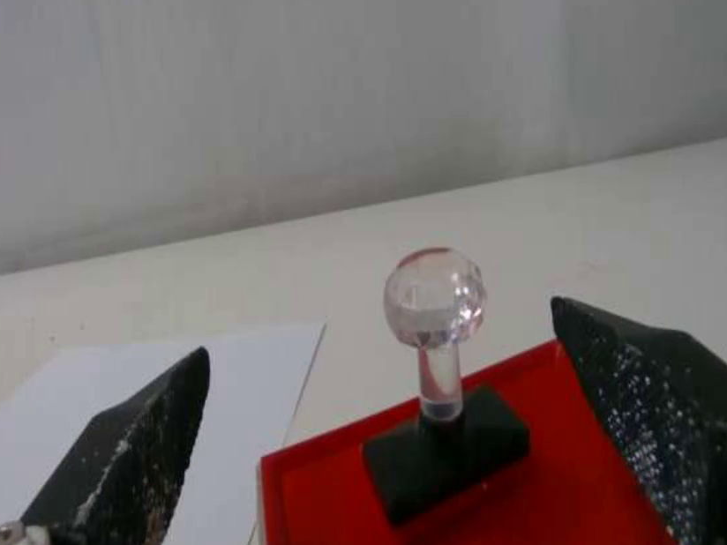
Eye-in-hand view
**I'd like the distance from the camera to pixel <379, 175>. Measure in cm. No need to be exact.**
~48 cm

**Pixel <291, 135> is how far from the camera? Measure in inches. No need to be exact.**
~18 in

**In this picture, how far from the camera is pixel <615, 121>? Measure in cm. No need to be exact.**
~45 cm

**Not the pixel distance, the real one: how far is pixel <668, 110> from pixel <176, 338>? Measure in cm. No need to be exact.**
~50 cm

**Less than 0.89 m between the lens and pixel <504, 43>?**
yes

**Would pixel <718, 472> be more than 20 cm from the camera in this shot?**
no

